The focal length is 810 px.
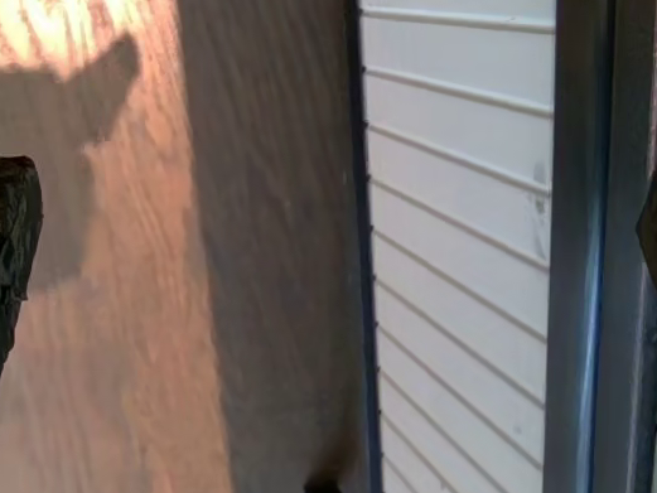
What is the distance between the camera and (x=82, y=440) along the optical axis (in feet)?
1.418

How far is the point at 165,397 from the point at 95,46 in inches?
7.56

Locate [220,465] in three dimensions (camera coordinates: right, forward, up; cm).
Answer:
(-6.4, 47.3, -12.7)

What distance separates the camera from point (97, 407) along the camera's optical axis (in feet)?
1.412

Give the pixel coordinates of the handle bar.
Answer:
(613, 30)

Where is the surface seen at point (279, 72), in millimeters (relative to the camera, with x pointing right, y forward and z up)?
(-26, 421, 90)

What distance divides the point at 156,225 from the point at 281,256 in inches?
2.89

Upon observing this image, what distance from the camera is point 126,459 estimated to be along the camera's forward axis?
446 millimetres

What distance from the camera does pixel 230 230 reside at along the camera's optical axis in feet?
1.426

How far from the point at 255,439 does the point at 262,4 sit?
9.67 inches

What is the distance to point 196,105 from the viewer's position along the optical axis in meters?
0.408

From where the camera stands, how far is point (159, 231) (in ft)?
1.373

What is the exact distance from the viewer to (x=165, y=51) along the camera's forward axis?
394mm

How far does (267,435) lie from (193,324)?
0.088 meters

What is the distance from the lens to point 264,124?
0.426m
